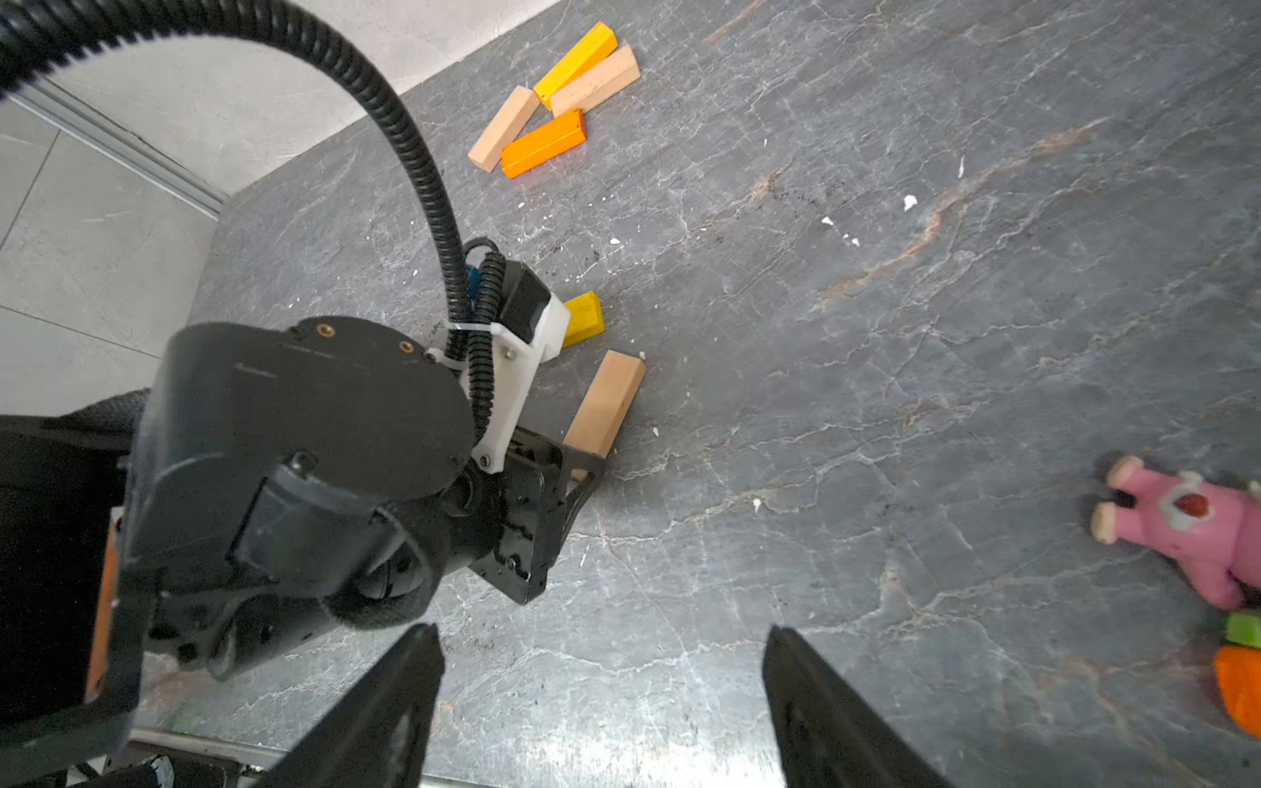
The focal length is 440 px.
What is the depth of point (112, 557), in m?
0.123
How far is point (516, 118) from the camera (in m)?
0.462
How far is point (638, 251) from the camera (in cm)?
36.1
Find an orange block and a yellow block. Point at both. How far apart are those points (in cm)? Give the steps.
Orange block: at (562, 135), depth ≈ 41.9 cm
Yellow block: at (597, 44), depth ≈ 43.8 cm
Gap across the image ≈ 10.0 cm
Depth gap = 43.8 - 41.9 = 1.9 cm
Distance = sqrt(gap across the image^2 + depth gap^2) = sqrt(10.0^2 + 1.9^2) = 10.2 cm
